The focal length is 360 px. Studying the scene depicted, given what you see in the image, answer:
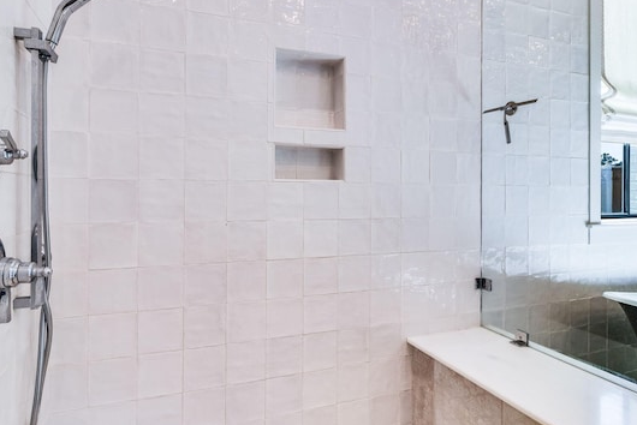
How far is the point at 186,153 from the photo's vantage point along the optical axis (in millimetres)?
1348

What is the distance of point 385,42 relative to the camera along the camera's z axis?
1668 millimetres

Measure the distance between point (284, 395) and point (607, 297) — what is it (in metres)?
1.59

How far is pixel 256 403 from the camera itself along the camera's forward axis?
4.85 feet

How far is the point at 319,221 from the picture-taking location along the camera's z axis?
1.57m

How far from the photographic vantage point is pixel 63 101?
1181 mm

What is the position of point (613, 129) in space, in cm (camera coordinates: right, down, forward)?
(150, -43, 195)

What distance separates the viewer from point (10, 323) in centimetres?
94

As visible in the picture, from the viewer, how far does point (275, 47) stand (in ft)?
4.82

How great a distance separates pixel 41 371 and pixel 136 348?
30 centimetres

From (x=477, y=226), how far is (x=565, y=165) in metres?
0.57

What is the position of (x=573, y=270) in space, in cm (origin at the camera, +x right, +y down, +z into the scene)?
(130, 30, 196)

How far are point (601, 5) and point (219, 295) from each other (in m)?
2.36

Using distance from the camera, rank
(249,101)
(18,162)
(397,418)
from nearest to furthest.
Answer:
(18,162) < (249,101) < (397,418)

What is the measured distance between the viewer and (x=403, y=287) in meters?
1.75

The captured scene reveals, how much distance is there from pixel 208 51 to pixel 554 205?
1861mm

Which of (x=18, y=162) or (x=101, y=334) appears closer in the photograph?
(x=18, y=162)

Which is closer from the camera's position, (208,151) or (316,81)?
(208,151)

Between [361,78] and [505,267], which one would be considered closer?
[361,78]

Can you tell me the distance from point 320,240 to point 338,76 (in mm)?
752

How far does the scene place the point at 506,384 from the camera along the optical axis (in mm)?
1380

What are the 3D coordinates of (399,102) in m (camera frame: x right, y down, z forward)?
(0.37, -0.52, 1.71)

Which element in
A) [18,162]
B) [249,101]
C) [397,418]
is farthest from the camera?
[397,418]
